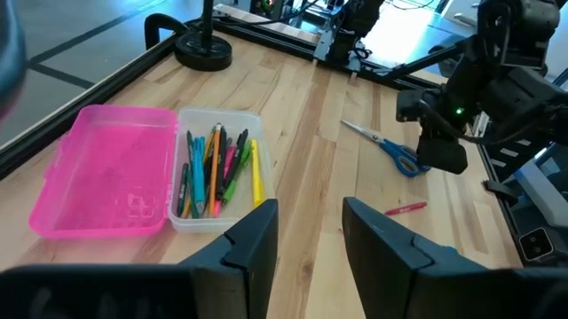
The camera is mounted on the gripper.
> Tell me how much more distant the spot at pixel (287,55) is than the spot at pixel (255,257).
69.0 centimetres, approximately.
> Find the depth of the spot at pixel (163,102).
Approximately 51.6 centimetres.
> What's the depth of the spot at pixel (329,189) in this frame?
46.1 centimetres or so.
